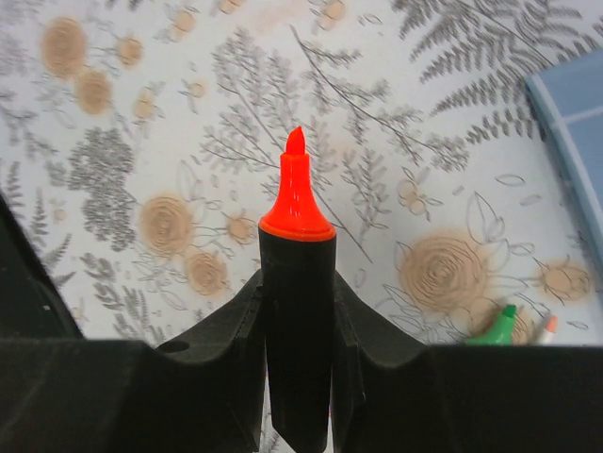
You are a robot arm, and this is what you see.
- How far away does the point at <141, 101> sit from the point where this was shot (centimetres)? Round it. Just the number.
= 24
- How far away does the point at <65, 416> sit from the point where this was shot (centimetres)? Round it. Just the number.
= 3
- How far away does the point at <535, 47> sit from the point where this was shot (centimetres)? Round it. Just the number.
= 17
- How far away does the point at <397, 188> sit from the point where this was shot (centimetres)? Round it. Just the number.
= 20
